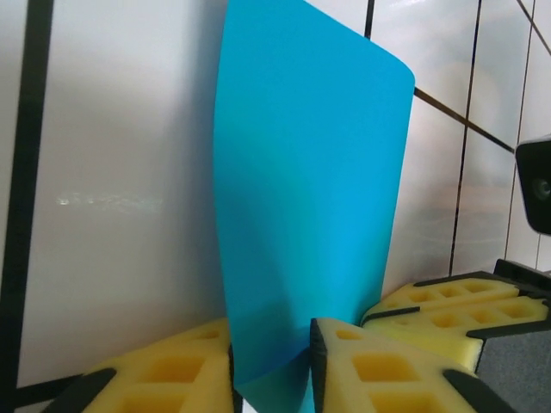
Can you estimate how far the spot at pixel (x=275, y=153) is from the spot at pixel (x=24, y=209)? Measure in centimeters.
Roughly 5.8 cm in a straight line.
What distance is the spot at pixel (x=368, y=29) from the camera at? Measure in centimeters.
12.8 cm.
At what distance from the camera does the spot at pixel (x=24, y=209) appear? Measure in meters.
About 0.064 m from the camera.
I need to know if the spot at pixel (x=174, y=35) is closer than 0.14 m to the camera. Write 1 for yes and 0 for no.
1
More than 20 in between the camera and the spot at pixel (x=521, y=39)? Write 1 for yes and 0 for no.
0
